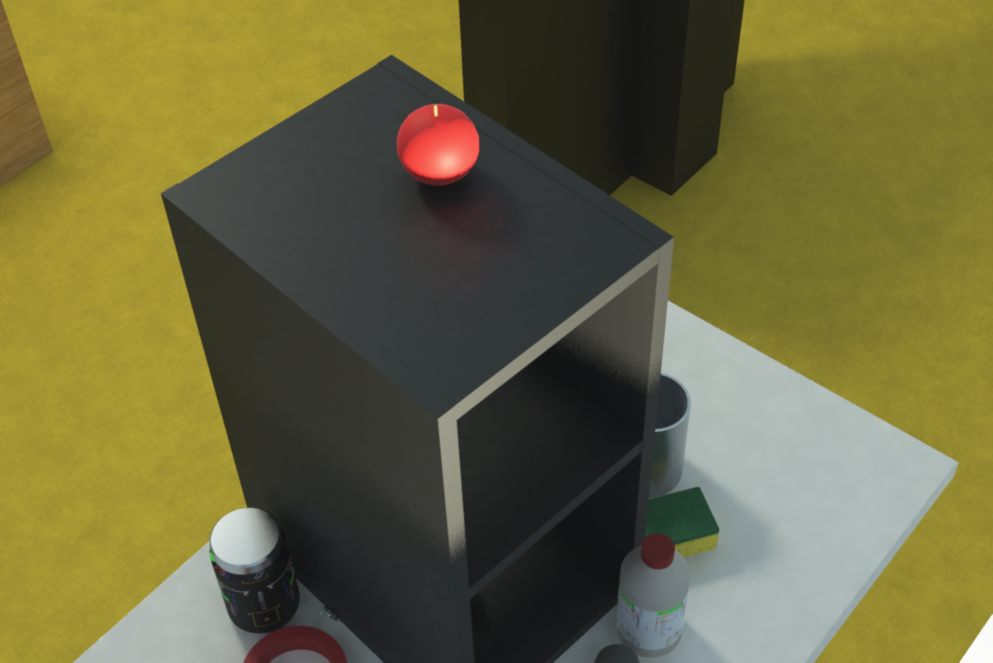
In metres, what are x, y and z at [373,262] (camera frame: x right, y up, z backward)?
(-0.090, 0.050, -1.037)

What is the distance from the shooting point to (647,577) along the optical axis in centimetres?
127.5

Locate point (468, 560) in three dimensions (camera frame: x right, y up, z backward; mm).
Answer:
(-23, -184, -1139)

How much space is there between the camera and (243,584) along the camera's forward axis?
4.290 ft

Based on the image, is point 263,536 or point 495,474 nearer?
point 495,474

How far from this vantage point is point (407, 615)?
122.0 cm

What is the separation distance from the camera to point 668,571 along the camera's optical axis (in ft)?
4.18

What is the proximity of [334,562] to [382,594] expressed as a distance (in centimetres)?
7.5

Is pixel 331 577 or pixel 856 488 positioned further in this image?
pixel 856 488

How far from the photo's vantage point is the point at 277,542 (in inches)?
51.44

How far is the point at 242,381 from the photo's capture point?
1.20 m

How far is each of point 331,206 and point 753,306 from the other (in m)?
1.60

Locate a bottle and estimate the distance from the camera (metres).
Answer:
(652, 597), 1.278 metres

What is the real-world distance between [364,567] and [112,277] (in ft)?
5.16

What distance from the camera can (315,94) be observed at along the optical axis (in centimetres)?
299.9

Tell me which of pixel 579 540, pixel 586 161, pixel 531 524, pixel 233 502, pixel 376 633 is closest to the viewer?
pixel 531 524

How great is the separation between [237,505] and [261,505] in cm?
96.6

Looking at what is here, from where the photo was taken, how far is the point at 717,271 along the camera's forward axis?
8.621 feet
